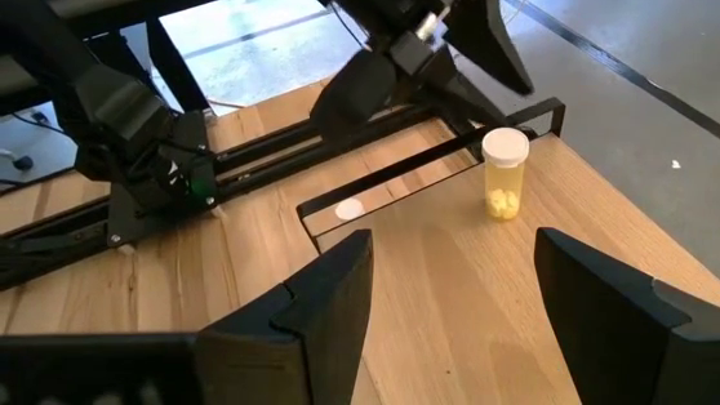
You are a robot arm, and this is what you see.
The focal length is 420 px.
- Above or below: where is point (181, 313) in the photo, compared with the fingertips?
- In the photo, point (181, 313) is below the fingertips.
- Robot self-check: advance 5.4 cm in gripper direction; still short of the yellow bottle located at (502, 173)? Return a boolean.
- true
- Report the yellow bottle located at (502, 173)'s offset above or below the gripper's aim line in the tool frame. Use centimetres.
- Go 3.1 cm down.
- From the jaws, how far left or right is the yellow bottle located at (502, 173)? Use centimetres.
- That's 3.7 cm right.
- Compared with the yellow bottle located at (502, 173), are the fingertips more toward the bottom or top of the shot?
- The fingertips are closer to the bottom edge than the yellow bottle located at (502, 173).
